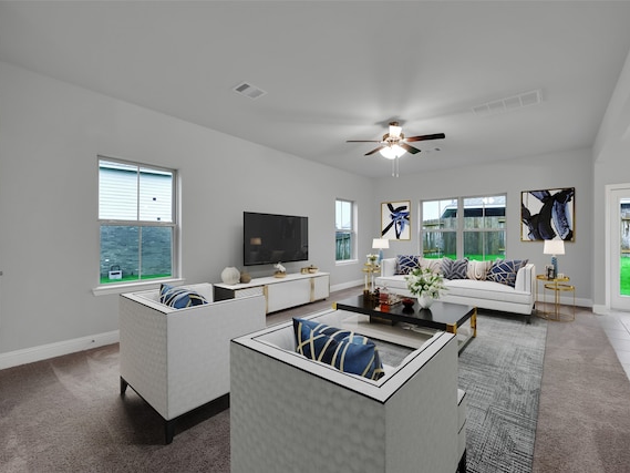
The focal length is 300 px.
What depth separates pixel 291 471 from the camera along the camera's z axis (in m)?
1.08

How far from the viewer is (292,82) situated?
307 centimetres

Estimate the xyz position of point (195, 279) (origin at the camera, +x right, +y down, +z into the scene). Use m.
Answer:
(-1.65, 0.60, 4.23)

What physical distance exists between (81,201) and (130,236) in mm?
644

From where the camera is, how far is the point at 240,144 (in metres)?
4.79

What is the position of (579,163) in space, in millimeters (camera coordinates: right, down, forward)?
(4626, -1276, 5214)

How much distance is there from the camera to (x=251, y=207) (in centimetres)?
497

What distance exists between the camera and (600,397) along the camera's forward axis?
224cm

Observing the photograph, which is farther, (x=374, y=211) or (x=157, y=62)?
(x=374, y=211)

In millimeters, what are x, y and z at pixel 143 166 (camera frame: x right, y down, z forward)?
(-2133, -868, 3828)

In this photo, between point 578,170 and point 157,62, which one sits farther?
point 578,170

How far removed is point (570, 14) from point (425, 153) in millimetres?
3440

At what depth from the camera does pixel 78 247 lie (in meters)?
3.24

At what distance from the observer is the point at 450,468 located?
1.27m

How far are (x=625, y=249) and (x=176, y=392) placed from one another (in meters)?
6.38

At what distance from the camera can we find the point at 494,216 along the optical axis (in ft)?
20.4

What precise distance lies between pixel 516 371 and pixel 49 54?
16.3ft

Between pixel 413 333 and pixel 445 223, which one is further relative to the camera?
pixel 445 223

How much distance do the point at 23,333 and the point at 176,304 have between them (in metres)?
2.08

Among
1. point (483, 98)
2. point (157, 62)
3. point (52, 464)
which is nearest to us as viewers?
point (52, 464)

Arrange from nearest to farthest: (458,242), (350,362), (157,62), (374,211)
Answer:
(350,362)
(157,62)
(458,242)
(374,211)

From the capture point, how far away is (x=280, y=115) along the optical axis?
3889 millimetres

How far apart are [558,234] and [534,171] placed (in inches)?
48.9
